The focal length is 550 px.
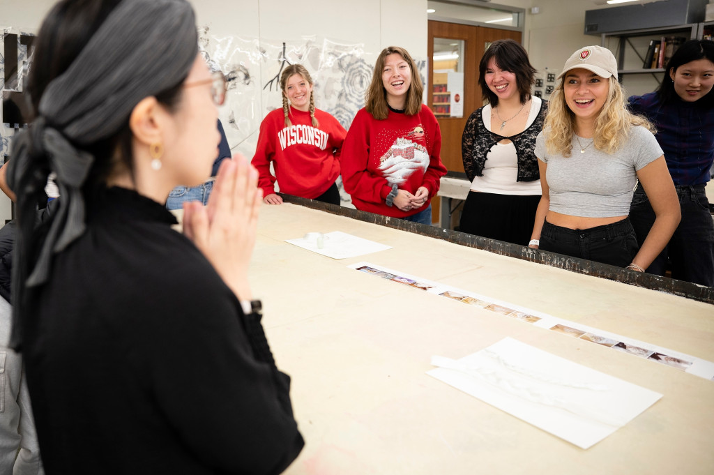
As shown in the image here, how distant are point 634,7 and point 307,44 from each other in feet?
11.2

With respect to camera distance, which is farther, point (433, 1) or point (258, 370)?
point (433, 1)

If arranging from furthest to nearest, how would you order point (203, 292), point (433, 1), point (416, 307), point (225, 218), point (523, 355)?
point (433, 1) > point (416, 307) > point (523, 355) > point (225, 218) > point (203, 292)

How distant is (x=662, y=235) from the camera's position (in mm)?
1812

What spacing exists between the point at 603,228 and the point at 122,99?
5.52 ft

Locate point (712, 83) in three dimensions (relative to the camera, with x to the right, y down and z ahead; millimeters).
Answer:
(1554, -673, 2395)

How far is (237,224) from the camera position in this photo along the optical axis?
0.72 meters

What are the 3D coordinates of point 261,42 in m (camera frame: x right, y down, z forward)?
(-0.75, -1.53, 4.30)

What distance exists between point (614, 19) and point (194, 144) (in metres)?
6.23

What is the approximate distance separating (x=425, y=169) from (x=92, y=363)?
236 centimetres

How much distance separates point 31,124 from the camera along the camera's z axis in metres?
0.61

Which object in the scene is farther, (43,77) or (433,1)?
(433,1)

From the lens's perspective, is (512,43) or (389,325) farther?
(512,43)

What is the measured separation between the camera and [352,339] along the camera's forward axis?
124cm

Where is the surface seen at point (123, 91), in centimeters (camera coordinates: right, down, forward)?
(-24, -15, 56)

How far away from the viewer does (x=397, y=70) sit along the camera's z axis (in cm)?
258

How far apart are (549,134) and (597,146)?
7.6 inches

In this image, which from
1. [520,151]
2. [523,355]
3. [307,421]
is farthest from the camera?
[520,151]

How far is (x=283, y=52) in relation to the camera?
442cm

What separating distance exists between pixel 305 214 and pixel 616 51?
16.8 feet

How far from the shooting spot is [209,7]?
13.1 feet

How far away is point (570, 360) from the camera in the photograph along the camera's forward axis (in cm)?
112

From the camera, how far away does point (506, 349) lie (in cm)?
116
